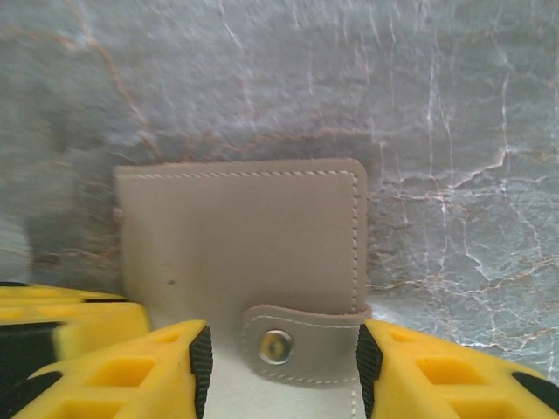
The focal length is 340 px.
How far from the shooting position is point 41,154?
0.403ft

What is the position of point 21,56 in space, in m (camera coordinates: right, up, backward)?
(-0.091, 0.052, -0.117)

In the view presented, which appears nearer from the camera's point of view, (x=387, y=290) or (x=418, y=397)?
(x=418, y=397)

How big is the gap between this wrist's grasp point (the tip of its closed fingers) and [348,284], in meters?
0.025

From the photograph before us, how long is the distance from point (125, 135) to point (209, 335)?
0.074 meters

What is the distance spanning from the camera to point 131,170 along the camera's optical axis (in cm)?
11.8

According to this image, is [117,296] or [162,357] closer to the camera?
[162,357]

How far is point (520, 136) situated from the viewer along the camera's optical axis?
0.103 metres

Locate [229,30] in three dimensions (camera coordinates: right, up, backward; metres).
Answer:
(-0.017, 0.056, -0.108)

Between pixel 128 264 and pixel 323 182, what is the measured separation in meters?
0.078

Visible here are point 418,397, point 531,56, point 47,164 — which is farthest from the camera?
point 47,164

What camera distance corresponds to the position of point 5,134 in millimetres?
123

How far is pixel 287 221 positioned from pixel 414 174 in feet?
0.143

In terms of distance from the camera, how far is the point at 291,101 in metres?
0.109

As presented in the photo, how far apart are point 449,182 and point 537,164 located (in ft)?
0.086

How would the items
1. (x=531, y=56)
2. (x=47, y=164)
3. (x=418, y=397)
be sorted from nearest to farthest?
(x=418, y=397), (x=531, y=56), (x=47, y=164)

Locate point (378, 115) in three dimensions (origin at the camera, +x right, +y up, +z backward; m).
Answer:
(0.030, 0.029, -0.107)

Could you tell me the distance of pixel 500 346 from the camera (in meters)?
0.114

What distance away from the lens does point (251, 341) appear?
0.108 meters

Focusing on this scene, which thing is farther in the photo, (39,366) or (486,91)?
(486,91)

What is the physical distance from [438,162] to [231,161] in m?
0.067

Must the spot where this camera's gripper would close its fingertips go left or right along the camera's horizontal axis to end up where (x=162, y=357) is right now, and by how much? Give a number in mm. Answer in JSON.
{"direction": "left", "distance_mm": 25}

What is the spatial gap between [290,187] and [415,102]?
0.155ft

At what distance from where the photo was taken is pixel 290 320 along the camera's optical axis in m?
0.105

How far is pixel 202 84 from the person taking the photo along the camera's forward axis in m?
0.112

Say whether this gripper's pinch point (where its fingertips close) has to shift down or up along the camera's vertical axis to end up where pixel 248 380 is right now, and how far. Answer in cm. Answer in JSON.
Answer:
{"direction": "down", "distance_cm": 2.3}

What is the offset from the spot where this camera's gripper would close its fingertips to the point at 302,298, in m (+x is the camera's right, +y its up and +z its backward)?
(0.006, 0.007, -0.012)
